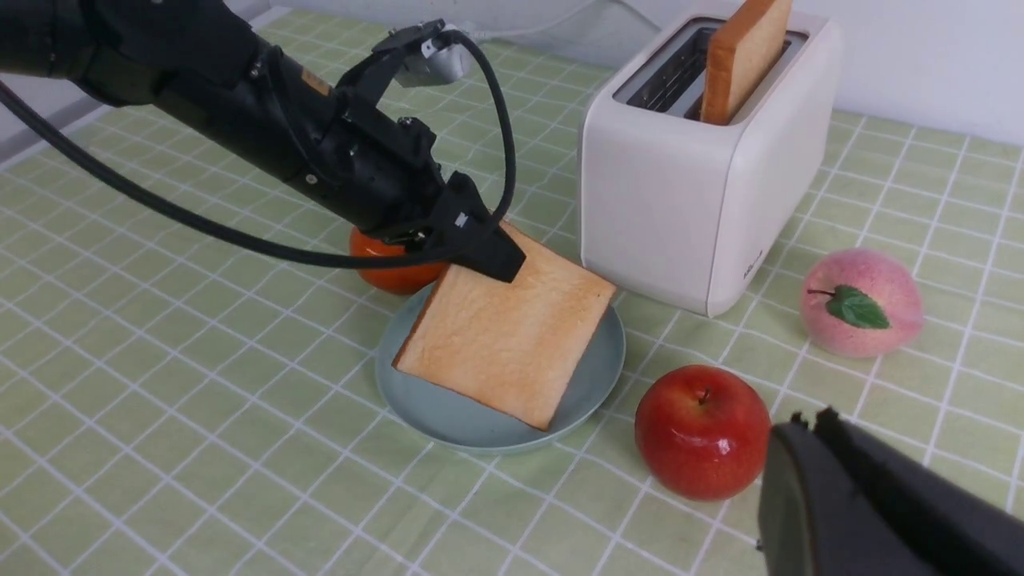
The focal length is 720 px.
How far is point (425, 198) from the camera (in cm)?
39.8
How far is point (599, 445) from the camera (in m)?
0.49
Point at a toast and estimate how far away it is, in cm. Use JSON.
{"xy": [496, 345], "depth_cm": 47.0}
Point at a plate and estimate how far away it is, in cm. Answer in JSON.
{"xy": [464, 425], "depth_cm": 51.4}
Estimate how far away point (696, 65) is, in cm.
53.8
